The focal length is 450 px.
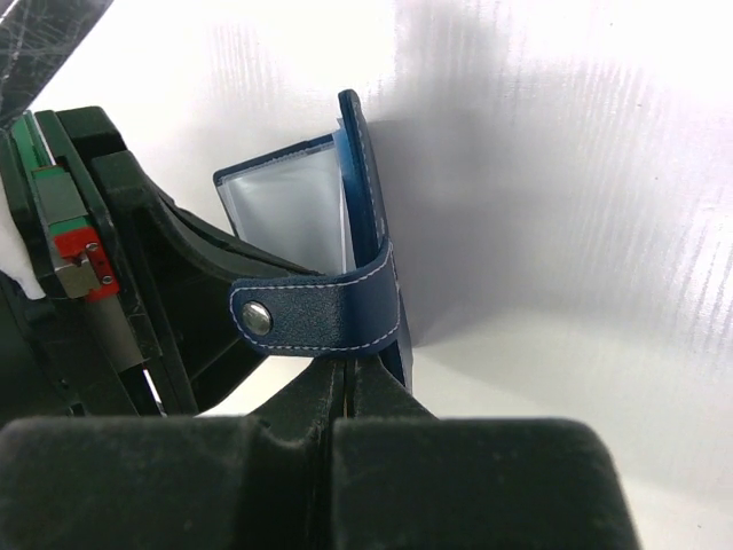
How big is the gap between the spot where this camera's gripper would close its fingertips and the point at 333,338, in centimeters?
3.6

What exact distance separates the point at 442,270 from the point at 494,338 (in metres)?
0.04

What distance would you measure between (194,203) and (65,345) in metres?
0.15

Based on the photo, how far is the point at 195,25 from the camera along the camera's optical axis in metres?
0.21

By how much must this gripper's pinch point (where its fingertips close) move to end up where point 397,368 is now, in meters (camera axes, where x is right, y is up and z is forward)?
(0.016, -0.011, 0.002)

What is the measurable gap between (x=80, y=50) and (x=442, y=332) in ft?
0.84

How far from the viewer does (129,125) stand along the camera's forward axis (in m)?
0.26

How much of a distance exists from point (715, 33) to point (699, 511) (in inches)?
6.66

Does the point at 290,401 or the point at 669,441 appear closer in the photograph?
the point at 290,401

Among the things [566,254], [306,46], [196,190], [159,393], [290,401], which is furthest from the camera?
[196,190]

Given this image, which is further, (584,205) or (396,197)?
(396,197)

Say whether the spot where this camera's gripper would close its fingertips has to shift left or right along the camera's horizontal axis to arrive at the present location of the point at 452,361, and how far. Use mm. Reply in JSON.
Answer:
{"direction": "right", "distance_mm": 44}

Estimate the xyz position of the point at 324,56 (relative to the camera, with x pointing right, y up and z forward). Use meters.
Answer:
(-0.019, 0.091, 0.184)

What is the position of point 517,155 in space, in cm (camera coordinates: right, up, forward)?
(5.3, 4.4, 16.2)

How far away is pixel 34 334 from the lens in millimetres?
104

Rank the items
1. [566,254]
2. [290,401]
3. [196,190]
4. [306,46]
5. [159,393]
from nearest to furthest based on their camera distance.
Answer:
[290,401], [159,393], [566,254], [306,46], [196,190]

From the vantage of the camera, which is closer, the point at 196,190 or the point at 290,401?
the point at 290,401

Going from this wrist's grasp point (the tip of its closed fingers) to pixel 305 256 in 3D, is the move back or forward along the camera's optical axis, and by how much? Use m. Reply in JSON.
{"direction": "forward", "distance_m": 0.031}

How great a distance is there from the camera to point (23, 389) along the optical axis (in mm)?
118

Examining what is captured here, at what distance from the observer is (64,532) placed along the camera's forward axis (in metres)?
0.03

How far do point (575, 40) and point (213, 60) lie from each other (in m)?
0.16

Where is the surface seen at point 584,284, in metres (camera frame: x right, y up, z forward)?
(0.080, -0.003, 0.166)

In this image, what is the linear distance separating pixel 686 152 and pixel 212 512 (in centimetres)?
16.2

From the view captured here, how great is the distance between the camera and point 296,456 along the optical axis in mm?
44

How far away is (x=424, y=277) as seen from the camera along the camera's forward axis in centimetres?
19.7

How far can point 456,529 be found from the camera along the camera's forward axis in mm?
29

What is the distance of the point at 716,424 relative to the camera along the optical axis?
160 millimetres
